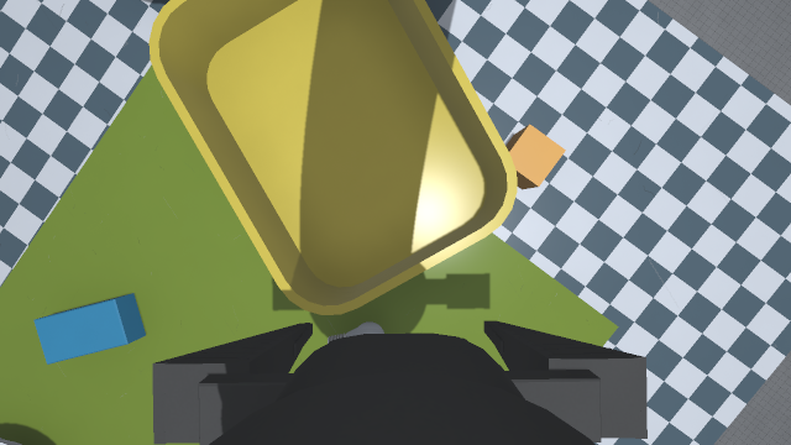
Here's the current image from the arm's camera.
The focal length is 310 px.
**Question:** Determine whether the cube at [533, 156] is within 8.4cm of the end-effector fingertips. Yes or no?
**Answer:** No.

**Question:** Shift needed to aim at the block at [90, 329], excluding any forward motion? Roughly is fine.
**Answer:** Left 22cm / down 2cm.

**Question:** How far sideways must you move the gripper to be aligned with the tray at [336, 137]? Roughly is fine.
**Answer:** Left 4cm.

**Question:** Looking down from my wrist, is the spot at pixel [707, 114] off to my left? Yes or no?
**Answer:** No.

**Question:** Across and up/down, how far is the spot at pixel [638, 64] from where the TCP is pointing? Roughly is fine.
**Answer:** Right 17cm / up 16cm.

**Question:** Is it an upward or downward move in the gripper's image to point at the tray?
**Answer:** Up.

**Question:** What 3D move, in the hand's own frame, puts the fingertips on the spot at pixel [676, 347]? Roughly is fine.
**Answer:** Right 21cm / down 4cm / forward 8cm.

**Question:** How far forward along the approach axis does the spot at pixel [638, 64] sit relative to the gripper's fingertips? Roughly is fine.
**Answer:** 7cm.

